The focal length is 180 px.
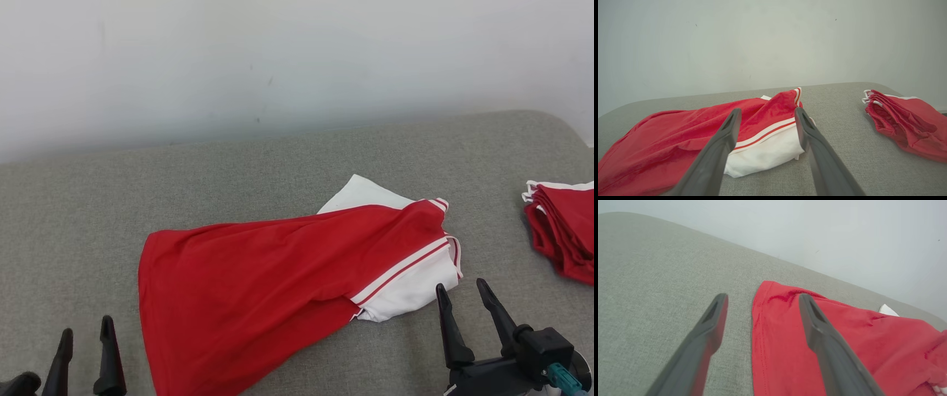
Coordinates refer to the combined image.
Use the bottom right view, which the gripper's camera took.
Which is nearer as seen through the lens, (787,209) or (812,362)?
(812,362)

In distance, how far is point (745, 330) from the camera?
8.82 inches

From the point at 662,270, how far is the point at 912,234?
768 mm

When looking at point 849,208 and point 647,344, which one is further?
point 849,208

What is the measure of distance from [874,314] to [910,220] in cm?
49.6

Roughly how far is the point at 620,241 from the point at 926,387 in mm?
514

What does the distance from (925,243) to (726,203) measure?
2.311 ft

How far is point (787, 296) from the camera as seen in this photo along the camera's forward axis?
0.283 meters

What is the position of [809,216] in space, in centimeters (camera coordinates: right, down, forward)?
(11.8, -26.4, 57.1)

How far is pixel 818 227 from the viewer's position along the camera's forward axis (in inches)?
23.31

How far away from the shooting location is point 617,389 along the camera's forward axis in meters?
0.134

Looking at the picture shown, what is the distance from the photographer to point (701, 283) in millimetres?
255

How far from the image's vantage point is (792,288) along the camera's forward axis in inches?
11.60

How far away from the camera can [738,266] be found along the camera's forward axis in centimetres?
33.0

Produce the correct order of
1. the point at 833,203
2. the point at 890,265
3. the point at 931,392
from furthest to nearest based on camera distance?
1. the point at 890,265
2. the point at 833,203
3. the point at 931,392

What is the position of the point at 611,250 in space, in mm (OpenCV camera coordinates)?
(-246, -72, 240)

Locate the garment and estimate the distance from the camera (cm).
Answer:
[778,359], 21.2 cm

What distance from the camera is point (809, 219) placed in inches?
22.74
